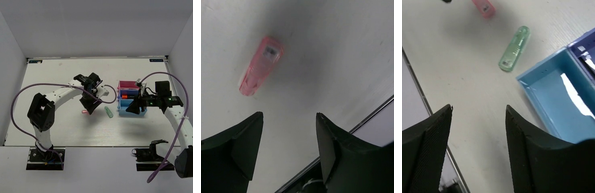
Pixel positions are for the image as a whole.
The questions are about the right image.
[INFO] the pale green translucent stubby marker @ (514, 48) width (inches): 1.1
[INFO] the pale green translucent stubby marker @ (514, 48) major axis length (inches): 3.4
